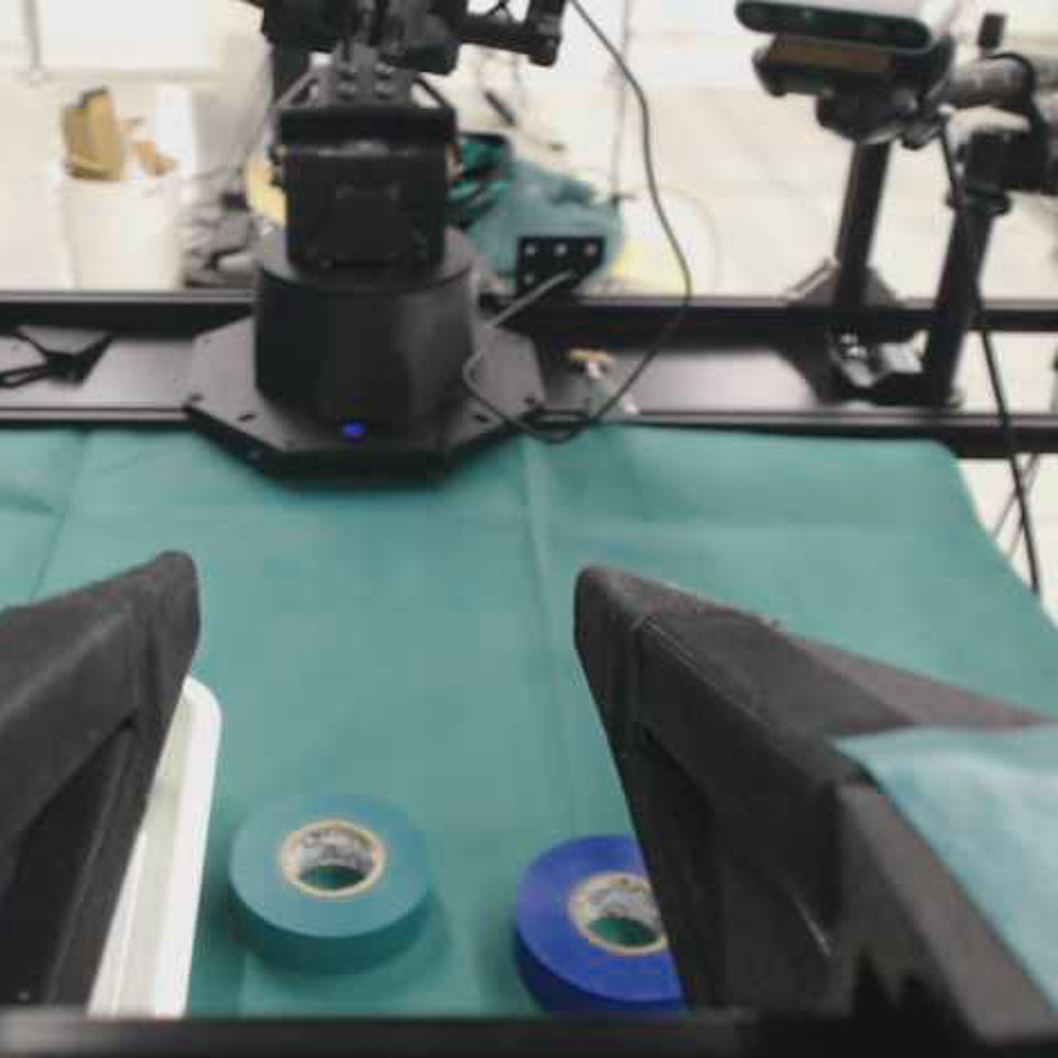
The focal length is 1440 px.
The true width of the teal roll @ (330, 869) is 2.7 inches.
